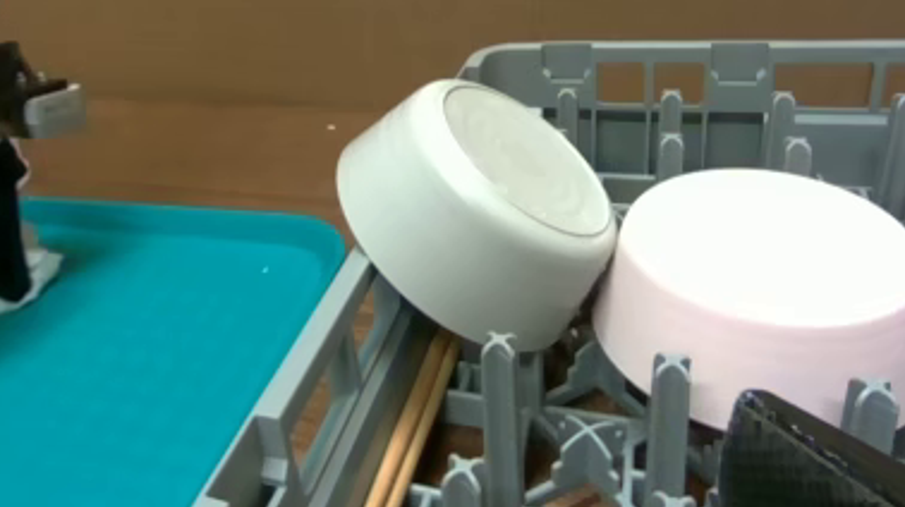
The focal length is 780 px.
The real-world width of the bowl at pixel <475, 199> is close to 3.9 in.
